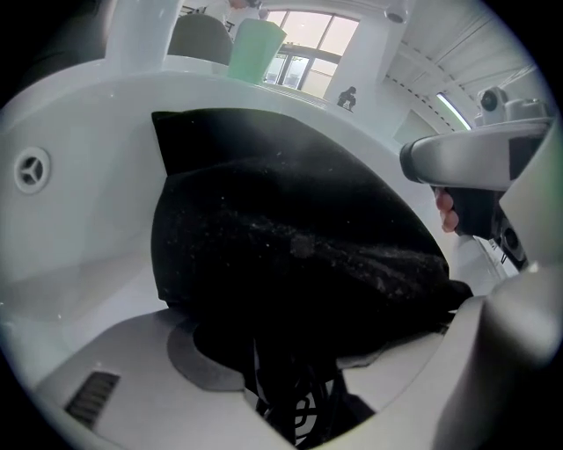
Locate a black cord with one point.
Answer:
(299, 413)

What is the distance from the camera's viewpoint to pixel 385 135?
0.158 meters

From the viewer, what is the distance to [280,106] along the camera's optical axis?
0.552 feet

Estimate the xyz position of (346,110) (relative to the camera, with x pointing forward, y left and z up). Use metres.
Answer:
(0.175, -0.117, 0.204)

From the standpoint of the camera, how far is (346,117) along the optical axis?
0.160 metres

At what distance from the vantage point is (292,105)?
165mm

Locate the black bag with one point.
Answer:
(289, 236)

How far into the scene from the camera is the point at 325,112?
156 mm

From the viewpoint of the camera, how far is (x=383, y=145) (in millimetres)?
151

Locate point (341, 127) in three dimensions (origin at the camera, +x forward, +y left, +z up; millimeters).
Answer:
(158, -91, 145)

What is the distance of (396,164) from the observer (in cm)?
14.9

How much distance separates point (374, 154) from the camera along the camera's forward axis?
0.155m
